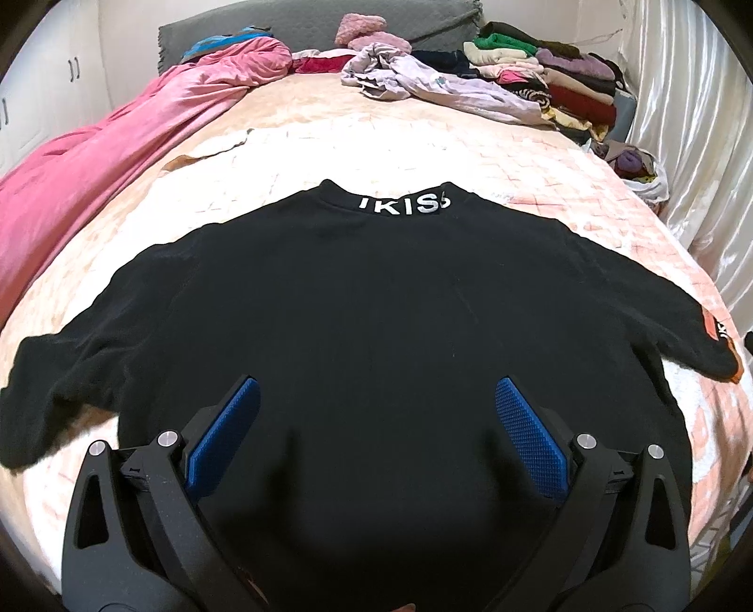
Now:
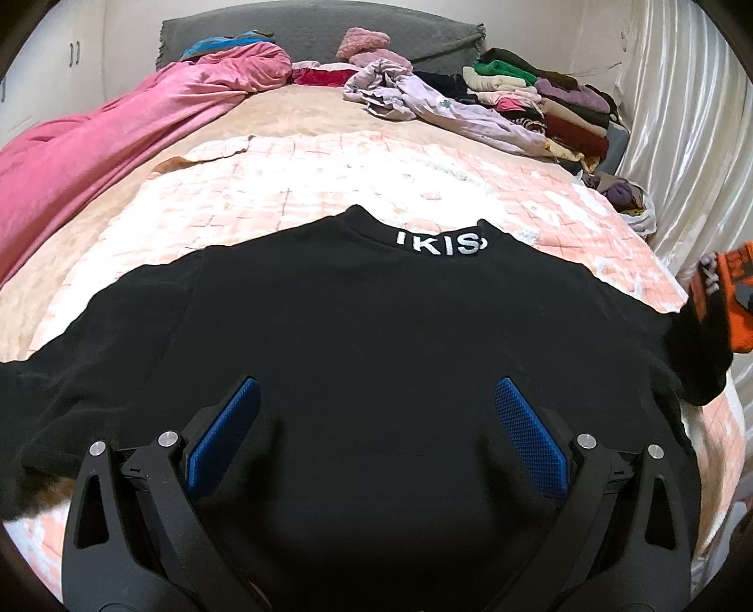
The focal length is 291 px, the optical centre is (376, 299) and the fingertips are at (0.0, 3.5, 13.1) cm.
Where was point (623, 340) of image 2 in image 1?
[595, 291]
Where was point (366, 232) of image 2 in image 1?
[335, 201]
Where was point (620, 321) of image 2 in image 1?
[595, 274]
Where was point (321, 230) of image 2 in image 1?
[297, 203]
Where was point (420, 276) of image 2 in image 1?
[385, 237]
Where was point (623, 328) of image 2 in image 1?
[597, 280]
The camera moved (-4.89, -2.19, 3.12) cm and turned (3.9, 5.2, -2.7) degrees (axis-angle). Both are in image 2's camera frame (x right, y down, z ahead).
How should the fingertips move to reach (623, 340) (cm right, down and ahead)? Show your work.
Match in image 1: (595, 291)
Lens distortion: too large to triangulate
Depth by eye ≈ 19.2 cm
Right of the camera ≈ 22.7 cm
Down from the camera ≈ 3.7 cm
From the fingertips = (right, down, depth) - fingertips = (22.7, 3.7, 19.2) - (0.0, 3.5, 13.1) = (22.7, 0.2, 6.1) cm
Between the fingers? no
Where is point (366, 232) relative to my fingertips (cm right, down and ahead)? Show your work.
Match in image 1: (335, 201)
Lens distortion: small
Without the rotation = (335, 201) rotated by (-3.9, -5.2, 2.7) degrees = (313, 219)
Parallax in x = 313 - 366 = -53 px
Pixels from centre = 313 - 376 = -63 px
Depth = (focal length * move right - pixels from centre * move ahead) / parallax = (291 * (-4.89) - (-63) * 3.12) / (-53) = (-1422.99 - (-196.56)) / (-53) = -1226.43 / (-53) = 23.1 cm
Right of the camera = (x - centre x) * depth / focal length = (366 - 376) * 23.1 / 291 = -0.8 cm
Down from the camera = (y - centre y) * depth / focal length = (232 - 299) * 23.1 / 291 = -5.3 cm
From the fingertips = (right, down, depth) - fingertips = (-0.8, -5.3, 23.1) - (0.0, 3.5, 13.1) = (-0.8, -8.8, 10.0) cm
Between the fingers? no
